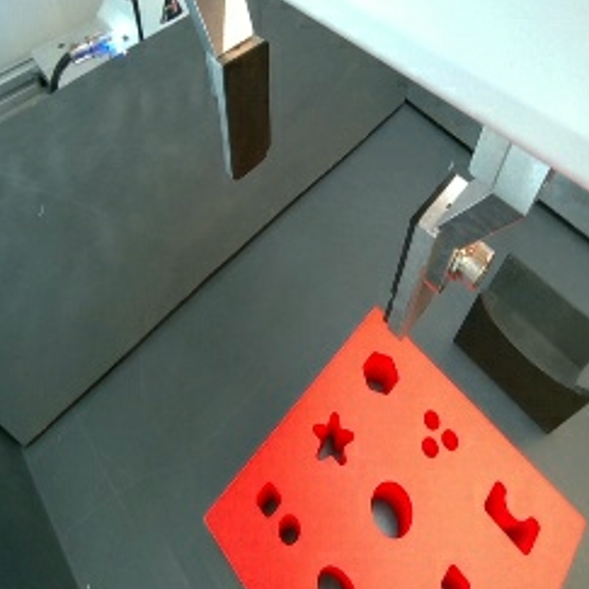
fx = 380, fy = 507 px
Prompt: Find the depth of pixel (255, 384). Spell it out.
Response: Sixteen inches

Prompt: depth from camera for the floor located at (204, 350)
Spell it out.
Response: Seventeen inches

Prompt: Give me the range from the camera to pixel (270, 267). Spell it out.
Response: Nineteen inches

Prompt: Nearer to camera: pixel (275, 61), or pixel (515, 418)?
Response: Pixel (515, 418)

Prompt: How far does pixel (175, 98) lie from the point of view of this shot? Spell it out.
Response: Seventeen inches

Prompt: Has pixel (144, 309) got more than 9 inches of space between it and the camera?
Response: Yes

